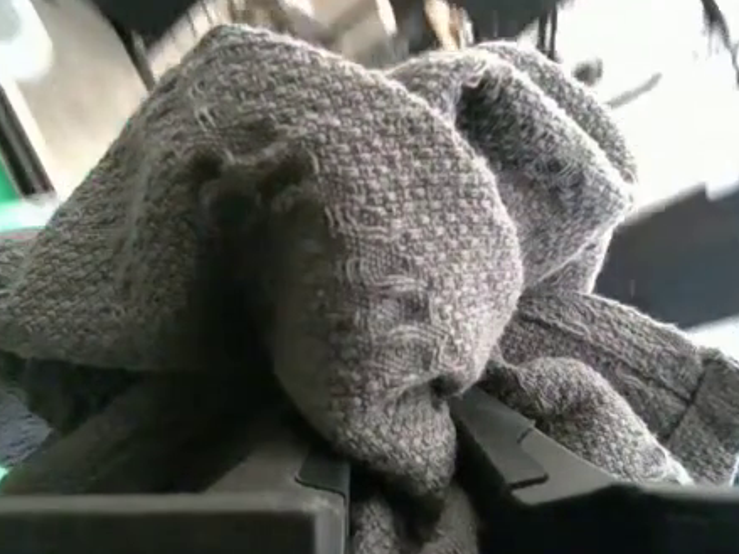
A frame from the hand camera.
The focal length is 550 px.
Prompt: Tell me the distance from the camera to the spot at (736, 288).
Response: 332.7 centimetres.

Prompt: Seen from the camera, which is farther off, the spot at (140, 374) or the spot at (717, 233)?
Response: The spot at (717, 233).

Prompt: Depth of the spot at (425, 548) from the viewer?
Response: 7.4 centimetres.

